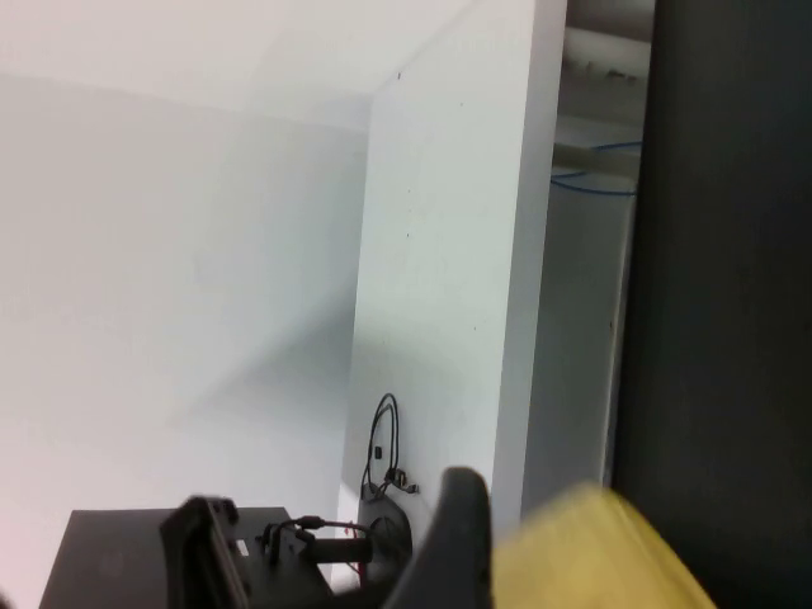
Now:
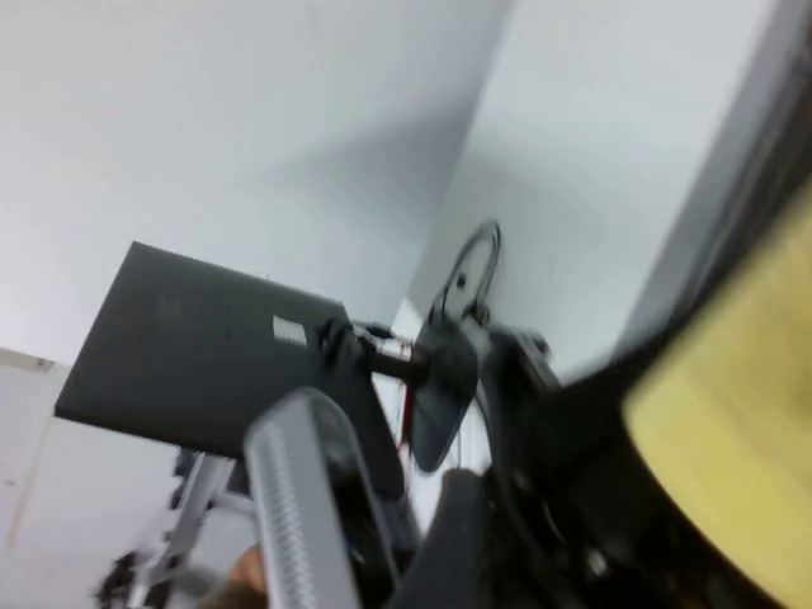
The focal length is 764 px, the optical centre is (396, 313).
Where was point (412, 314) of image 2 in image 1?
[349, 495]
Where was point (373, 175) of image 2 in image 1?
[286, 381]
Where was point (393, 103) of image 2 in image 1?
[286, 315]
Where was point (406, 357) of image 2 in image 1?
[348, 539]
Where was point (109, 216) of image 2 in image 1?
[49, 493]
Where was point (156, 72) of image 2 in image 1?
[66, 352]
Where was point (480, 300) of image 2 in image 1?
[394, 465]
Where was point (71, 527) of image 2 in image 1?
out of view
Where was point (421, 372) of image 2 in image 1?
[366, 550]
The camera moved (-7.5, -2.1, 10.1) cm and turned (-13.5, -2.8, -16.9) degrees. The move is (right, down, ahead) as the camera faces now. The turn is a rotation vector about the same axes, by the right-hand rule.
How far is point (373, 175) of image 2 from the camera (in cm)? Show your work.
Same point in image 1: (286, 381)
Lens distortion: small
With the camera's turn undone = (286, 381) rotated by (13.5, 2.8, 16.9) degrees = (334, 173)
Disparity in x = 334 - 373 = -39 px
Pixels from centre = 334 - 396 = -62 px
Depth = (focal length * move right - pixels from centre * move ahead) / disparity = (764 * (-7.5) - (-62) * 10.1) / (-39) = (-5730 - (-626.2)) / (-39) = -5103.8 / (-39) = 130.9 cm
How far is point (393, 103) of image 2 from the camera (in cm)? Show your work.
Same point in image 1: (286, 315)
Lens distortion: small
With the camera's turn undone = (286, 315) rotated by (13.5, 2.8, 16.9) degrees = (352, 107)
Disparity in x = 352 - 393 = -41 px
Pixels from centre = 352 - 396 = -44 px
Depth = (focal length * move right - pixels from centre * move ahead) / disparity = (764 * (-7.5) - (-44) * 10.1) / (-41) = (-5730 - (-444.4)) / (-41) = -5285.6 / (-41) = 128.9 cm
